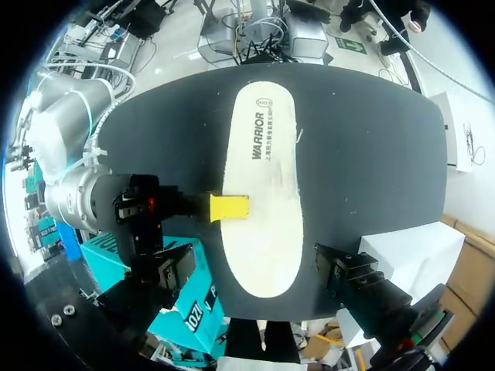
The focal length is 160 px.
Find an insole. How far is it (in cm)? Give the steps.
Pixel: (264, 243)
Edges: (222, 192), (297, 187)
Apparent size = sqrt((297 - 222)^2 + (192 - 187)^2) = 75 px
True size ≈ 7.2 cm
Depth = focal length * true size / apparent size = 160 * 7.2 / 75 = 15.4 cm
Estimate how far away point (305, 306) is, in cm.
36.0
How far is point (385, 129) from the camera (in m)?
0.258
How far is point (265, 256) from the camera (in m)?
0.160
